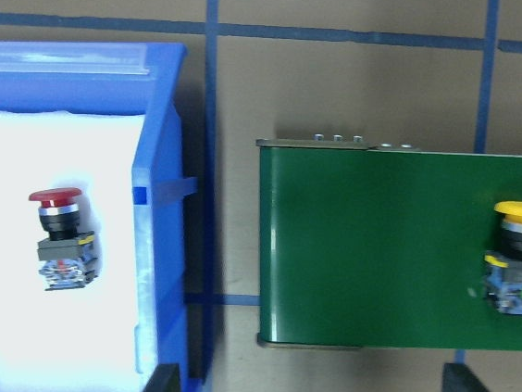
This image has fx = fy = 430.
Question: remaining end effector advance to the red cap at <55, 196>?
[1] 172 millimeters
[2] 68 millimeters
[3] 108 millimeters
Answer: 1

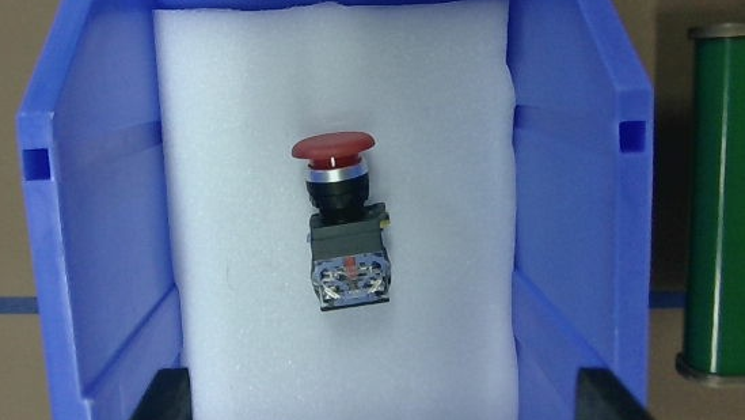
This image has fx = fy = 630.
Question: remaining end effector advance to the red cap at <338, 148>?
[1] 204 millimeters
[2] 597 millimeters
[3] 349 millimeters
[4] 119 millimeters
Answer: 4

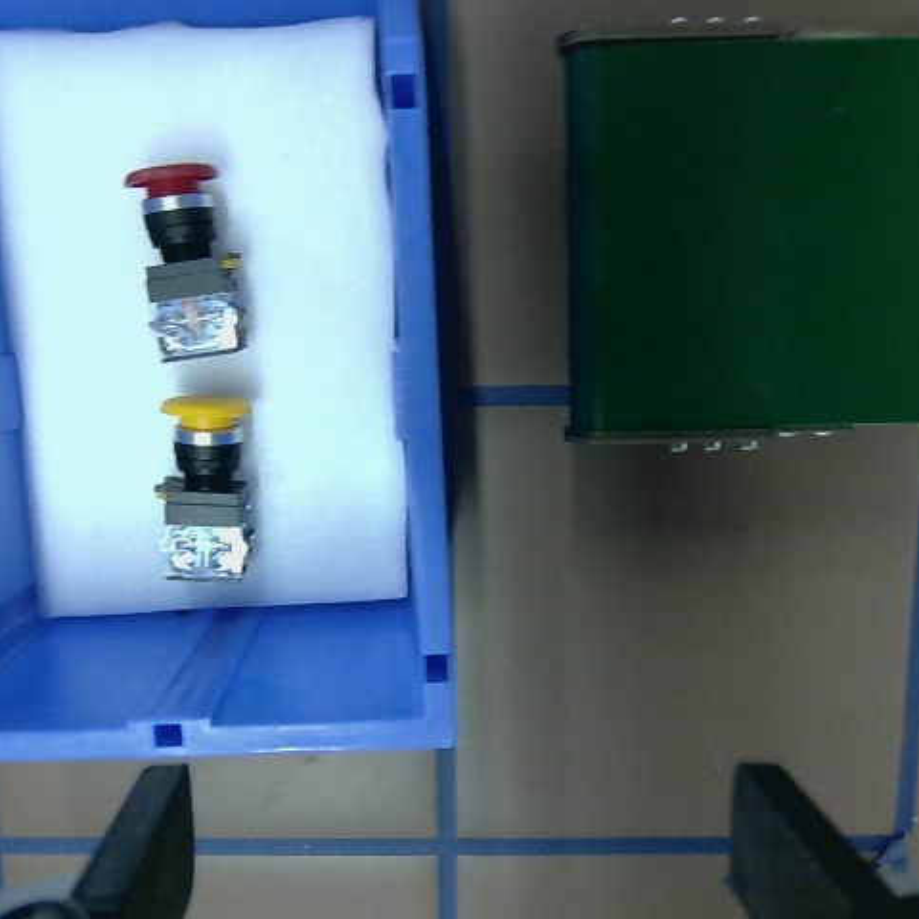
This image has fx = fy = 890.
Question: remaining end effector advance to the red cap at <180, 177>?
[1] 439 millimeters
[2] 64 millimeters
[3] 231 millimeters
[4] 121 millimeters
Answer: 3

